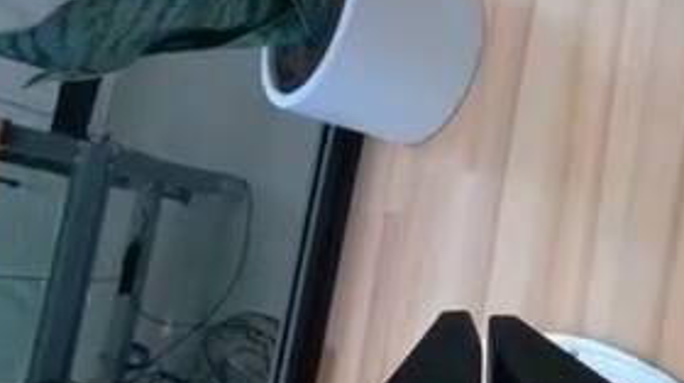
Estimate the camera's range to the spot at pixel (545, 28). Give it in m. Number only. 0.34
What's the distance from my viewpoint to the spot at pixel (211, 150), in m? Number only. 3.10
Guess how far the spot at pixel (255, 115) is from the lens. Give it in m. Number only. 2.82
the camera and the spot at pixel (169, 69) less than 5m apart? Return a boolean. true
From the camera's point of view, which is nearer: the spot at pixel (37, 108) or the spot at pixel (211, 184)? spot at pixel (211, 184)
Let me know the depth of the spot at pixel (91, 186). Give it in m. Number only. 2.52
